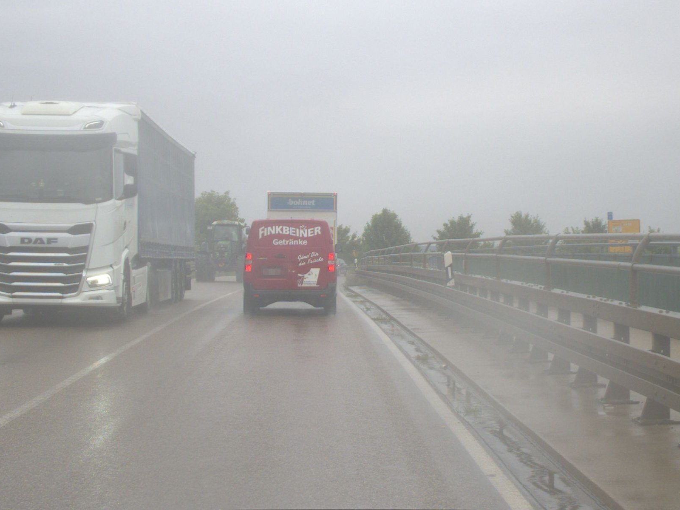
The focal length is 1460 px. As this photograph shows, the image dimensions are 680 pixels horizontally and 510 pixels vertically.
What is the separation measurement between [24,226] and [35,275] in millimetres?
840

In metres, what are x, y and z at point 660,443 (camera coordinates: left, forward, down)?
(-2.12, 9.65, 1.24)

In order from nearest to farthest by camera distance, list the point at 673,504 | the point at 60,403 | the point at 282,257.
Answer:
the point at 673,504 → the point at 60,403 → the point at 282,257

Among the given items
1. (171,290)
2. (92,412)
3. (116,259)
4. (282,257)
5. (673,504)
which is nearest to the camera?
(673,504)

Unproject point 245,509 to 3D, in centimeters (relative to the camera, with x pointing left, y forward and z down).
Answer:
(51, 783, 136)

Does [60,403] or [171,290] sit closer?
[60,403]

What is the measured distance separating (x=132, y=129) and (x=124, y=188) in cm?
106

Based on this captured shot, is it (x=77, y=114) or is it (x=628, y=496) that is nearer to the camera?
(x=628, y=496)

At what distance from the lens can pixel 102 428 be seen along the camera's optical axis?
1102cm

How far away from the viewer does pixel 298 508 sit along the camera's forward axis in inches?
311

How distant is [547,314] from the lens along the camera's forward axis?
52.3ft

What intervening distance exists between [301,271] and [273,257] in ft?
1.96

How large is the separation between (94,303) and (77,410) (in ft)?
43.2

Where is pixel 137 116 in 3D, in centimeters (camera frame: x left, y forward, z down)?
(355, 2549, -241)

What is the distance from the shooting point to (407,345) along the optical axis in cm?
1947

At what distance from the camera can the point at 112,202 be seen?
2464 cm

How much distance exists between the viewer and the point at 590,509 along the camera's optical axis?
7840mm

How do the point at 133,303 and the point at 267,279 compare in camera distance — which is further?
the point at 267,279

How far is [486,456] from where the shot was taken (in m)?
9.74

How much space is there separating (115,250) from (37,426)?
44.8 ft

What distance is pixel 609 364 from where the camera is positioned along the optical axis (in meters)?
11.6

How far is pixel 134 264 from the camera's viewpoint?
25.1 metres

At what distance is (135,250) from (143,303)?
46.6 inches
